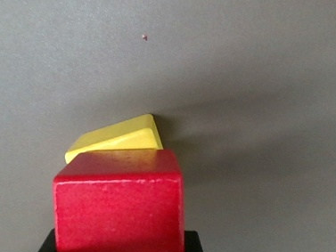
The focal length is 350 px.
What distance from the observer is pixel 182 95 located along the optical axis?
9.01 inches

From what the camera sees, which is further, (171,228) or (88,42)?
(88,42)

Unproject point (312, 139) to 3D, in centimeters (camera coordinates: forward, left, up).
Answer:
(24.0, -9.7, -0.9)

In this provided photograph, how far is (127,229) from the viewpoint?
0.431 ft

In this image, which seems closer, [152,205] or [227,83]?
[152,205]

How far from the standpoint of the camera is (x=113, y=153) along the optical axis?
0.17 metres

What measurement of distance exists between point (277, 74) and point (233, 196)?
8.8cm

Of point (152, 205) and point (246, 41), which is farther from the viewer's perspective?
point (246, 41)

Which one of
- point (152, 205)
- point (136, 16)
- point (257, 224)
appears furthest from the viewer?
point (257, 224)

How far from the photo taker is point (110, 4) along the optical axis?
214 mm

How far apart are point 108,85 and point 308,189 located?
15.6 cm

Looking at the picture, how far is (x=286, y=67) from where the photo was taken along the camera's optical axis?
0.23 m

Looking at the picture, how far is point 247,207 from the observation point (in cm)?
24.8

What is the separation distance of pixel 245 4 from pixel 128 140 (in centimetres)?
11.4

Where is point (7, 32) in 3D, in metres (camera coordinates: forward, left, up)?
(0.214, 0.103, 0.060)

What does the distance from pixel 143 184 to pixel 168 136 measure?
0.343 ft

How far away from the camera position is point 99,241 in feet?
0.43

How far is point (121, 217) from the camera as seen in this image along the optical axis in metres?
0.13

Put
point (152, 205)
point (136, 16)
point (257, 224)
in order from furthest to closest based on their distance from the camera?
point (257, 224), point (136, 16), point (152, 205)

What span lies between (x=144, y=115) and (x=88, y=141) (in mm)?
46

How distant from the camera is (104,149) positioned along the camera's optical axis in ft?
0.61

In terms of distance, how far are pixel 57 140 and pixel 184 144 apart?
8.6 centimetres

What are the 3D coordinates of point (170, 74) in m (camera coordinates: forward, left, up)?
(0.226, -0.001, 0.034)
